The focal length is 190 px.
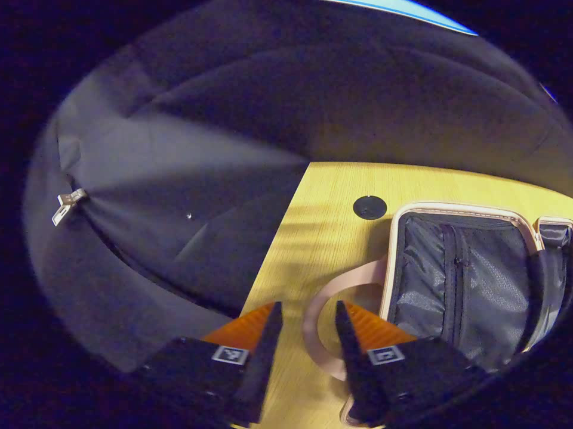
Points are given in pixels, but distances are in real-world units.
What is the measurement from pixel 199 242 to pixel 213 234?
0.05m

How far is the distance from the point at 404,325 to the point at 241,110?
1.214 feet

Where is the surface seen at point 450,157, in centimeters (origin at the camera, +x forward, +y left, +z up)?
(23.6, -28.4, 12.2)

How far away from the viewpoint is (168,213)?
378mm

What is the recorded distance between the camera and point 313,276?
24.3cm

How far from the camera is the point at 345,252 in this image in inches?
9.91

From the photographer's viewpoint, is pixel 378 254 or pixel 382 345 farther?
pixel 378 254

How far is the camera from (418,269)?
0.491 ft

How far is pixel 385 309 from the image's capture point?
0.433ft

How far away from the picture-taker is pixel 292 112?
0.25 metres

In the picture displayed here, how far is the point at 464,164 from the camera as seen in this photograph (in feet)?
0.78

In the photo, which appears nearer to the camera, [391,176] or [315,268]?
[315,268]

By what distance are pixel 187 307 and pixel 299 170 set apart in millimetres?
483

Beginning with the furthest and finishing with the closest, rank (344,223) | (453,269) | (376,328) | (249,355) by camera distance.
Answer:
(344,223)
(453,269)
(376,328)
(249,355)

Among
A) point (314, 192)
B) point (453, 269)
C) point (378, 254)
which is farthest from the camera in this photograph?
point (314, 192)

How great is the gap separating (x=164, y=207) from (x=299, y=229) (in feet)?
0.99

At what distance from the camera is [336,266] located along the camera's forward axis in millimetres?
242

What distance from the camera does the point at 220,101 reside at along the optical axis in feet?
0.77

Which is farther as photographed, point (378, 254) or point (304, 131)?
point (304, 131)

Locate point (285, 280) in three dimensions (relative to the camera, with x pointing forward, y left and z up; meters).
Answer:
(0.252, 0.003, -0.103)

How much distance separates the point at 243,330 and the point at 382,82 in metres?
0.30

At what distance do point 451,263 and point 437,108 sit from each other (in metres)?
0.23

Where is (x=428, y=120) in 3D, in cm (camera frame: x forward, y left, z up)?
(18.4, -19.2, 15.5)
